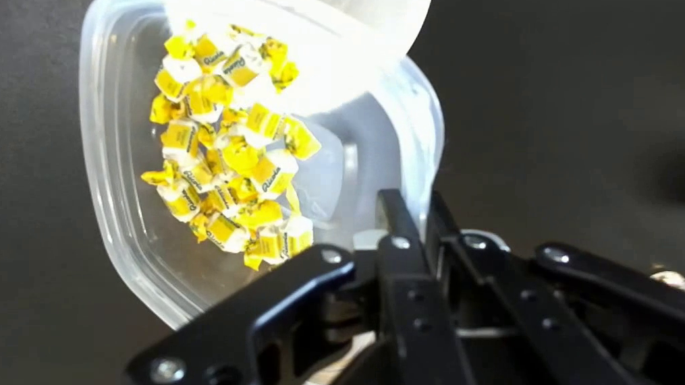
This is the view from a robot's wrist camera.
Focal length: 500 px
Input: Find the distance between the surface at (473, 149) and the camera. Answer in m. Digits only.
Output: 0.482
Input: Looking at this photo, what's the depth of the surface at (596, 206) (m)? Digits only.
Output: 0.578
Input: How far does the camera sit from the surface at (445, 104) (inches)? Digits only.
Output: 17.6
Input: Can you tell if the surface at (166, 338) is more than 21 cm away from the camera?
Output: Nope.
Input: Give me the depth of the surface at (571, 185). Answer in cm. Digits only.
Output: 54.8
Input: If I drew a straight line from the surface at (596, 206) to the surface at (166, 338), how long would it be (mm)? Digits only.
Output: 583
